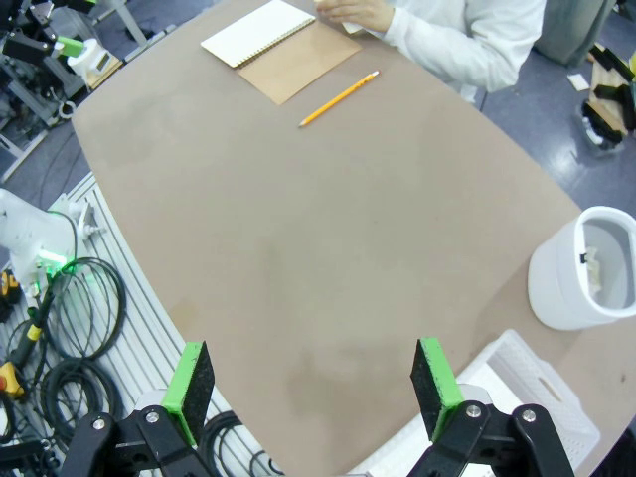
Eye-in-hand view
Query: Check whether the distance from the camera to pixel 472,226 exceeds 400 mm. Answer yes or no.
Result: Yes.
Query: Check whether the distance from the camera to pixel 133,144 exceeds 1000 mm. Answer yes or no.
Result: No.
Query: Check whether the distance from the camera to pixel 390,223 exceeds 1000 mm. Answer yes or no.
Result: No.
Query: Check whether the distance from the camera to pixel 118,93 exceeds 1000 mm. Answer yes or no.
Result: No.
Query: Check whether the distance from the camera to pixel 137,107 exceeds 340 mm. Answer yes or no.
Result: Yes.
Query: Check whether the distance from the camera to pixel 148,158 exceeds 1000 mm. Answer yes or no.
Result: No.
